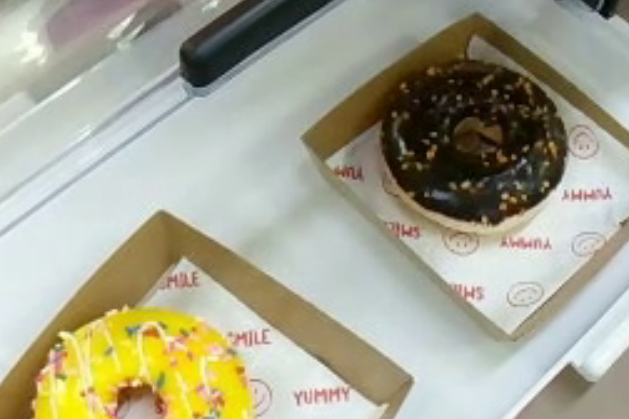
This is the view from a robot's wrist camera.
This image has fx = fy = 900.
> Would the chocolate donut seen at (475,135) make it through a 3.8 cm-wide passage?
no
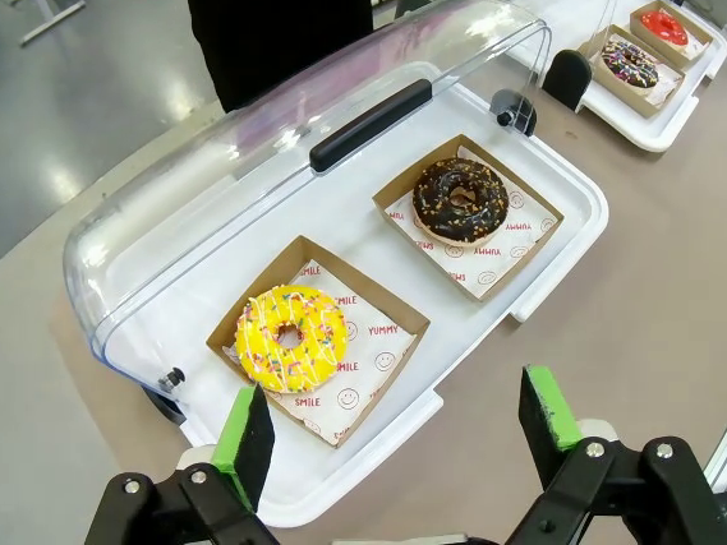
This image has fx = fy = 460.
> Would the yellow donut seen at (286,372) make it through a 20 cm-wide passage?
yes
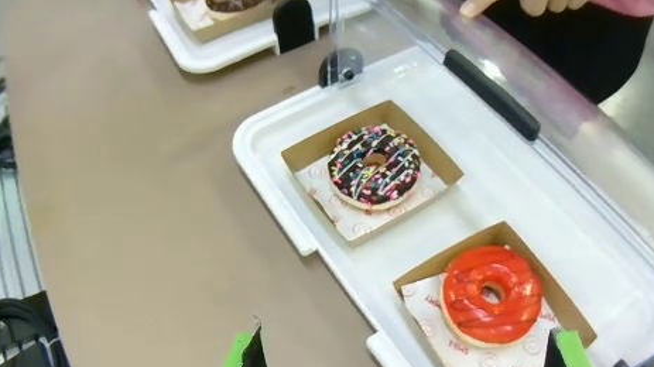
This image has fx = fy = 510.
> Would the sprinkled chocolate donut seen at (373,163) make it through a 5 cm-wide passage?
no
